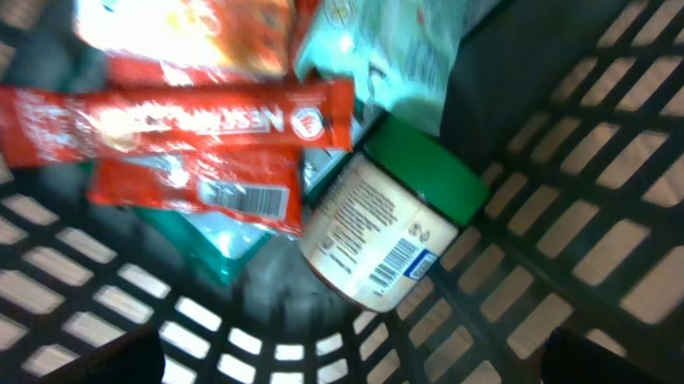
(1) With respect to the gripper's fingertips, which is farther: the pale green packet or the ribbed green lid?
1. the pale green packet 2. the ribbed green lid
Solution: 1
(2) Is the tool center point of the end effector to the left of the barcode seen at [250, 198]?
1. Yes 2. No
Solution: 2
(3) quick one: in the image, would the barcode go down or up to get to the pale green packet?
1. down 2. up
Solution: 2
